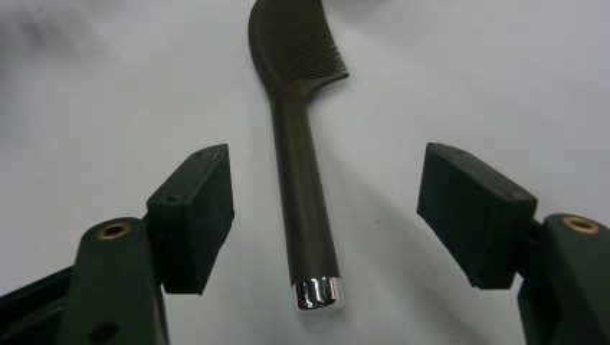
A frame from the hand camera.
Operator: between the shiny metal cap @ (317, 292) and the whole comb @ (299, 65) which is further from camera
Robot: The whole comb.
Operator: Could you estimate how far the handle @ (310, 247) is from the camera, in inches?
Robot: 4.6 inches.
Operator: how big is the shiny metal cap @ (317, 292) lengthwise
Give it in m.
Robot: 0.018 meters.
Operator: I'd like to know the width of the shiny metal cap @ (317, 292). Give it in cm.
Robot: 1.1 centimeters.
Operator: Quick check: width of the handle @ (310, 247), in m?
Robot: 0.018 meters.
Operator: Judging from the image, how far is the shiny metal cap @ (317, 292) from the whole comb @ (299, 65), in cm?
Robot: 12.4 centimeters.
